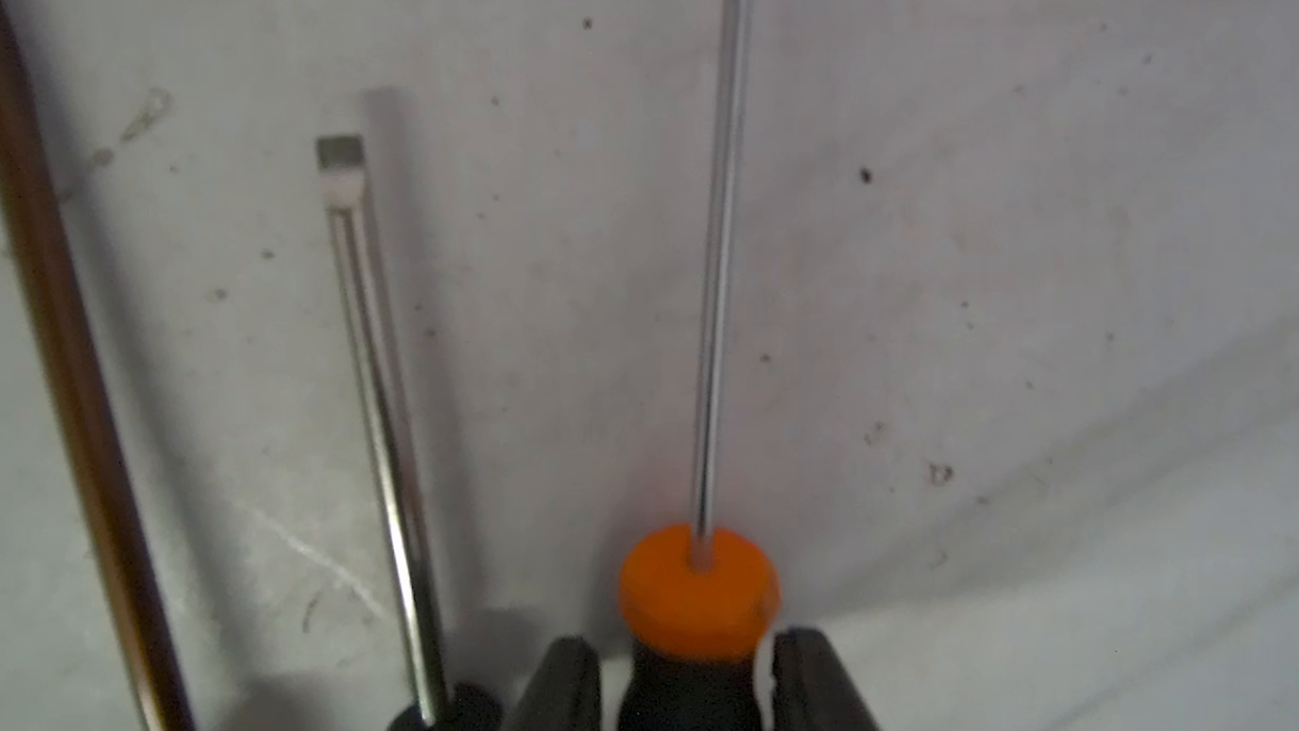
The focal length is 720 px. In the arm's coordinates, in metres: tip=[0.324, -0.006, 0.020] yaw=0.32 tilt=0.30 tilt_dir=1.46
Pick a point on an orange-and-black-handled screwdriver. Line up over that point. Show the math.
Orange-and-black-handled screwdriver: pixel (690, 614)
Going straight down, the gripper lands at: (688, 676)
Gap right in the image: about -0.001 m
Gap up in the image: about 0.013 m
Image right, in the arm's axes = (cos(yaw), sin(yaw)) = (cos(0.32), sin(0.32)) = (0.949, 0.315)
Image up, in the arm's axes = (-sin(yaw), cos(yaw)) = (-0.315, 0.949)
Move = gap right * image right + gap up * image up = -0.001 * (0.949, 0.315) + 0.013 * (-0.315, 0.949) = (-0.005, 0.012) m
Target = tip + move = (0.324, -0.006) + (-0.005, 0.012) = (0.319, 0.006) m
Length of the move = sqrt((-0.005)^2 + 0.012^2) = 0.013 m
Lined up before moving (within 0.02 m)? 0.013 < 0.02, so yes
